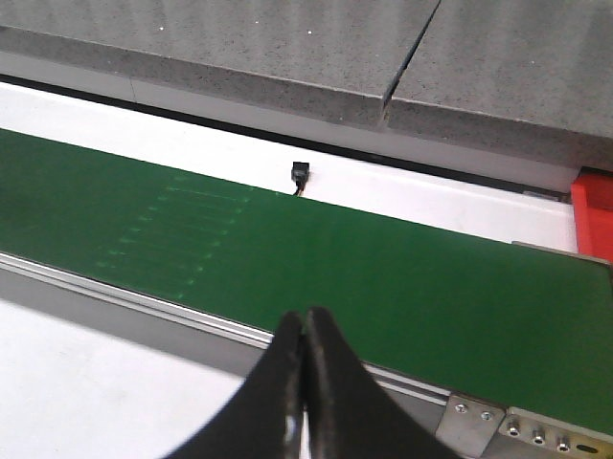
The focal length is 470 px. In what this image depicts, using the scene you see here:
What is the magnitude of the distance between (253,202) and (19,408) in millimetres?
241

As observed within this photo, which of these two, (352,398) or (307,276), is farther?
(307,276)

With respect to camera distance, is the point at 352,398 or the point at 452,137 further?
the point at 452,137

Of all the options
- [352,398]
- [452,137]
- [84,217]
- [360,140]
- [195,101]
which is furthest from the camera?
[195,101]

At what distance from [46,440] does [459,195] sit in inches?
18.09

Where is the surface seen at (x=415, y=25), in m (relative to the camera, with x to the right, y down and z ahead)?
(0.162, -0.282, 0.692)

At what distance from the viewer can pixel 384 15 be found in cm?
72.1

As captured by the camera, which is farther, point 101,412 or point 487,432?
point 101,412

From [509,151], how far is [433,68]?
0.143 metres

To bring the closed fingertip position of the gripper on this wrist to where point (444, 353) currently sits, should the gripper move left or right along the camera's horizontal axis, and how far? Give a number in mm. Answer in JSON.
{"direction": "right", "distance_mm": 91}

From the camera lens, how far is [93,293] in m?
0.366

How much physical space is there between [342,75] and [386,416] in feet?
1.756

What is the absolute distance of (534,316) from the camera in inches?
13.37

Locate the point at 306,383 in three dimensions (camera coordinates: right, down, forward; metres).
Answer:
(0.001, 0.032, 0.092)

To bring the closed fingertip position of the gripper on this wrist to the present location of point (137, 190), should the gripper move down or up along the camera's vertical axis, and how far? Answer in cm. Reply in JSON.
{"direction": "up", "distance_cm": 5.8}

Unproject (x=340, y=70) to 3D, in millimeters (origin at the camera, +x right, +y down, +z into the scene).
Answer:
(45, -181, 576)

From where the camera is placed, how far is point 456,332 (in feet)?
1.080

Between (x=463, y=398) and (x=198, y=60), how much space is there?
485mm

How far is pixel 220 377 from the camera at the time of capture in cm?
37.8

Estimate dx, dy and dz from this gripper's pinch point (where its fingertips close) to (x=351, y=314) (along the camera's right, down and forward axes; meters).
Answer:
(0.032, 0.037, 0.223)

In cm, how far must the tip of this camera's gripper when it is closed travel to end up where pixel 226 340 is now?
24.5

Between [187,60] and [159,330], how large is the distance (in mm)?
363

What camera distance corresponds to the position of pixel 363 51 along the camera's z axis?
61.9cm

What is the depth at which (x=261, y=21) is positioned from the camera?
696 millimetres

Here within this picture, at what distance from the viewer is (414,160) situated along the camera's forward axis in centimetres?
57.9

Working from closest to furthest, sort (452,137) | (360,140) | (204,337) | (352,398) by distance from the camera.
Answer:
(352,398) < (204,337) < (452,137) < (360,140)

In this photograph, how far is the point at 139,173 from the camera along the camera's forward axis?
462mm
